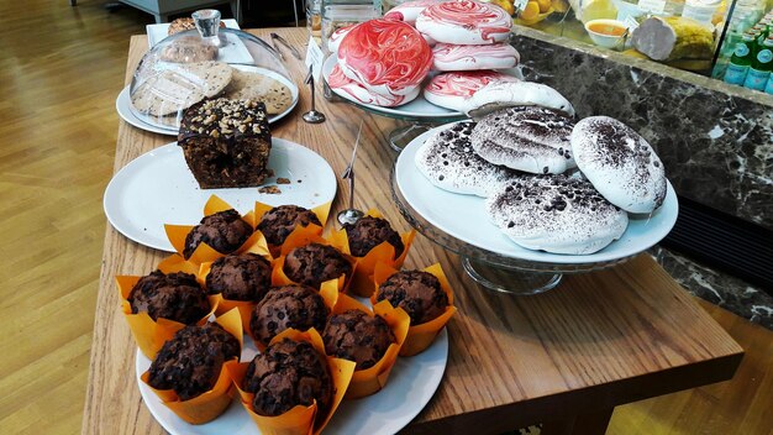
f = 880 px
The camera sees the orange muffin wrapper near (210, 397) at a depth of 82 centimeters.
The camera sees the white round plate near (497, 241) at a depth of 92 centimeters.
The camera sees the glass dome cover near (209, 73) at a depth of 138 centimeters.
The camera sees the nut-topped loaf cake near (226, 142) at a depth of 117 centimeters.
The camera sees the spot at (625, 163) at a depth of 93 centimeters.
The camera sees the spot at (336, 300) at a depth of 91 centimeters.
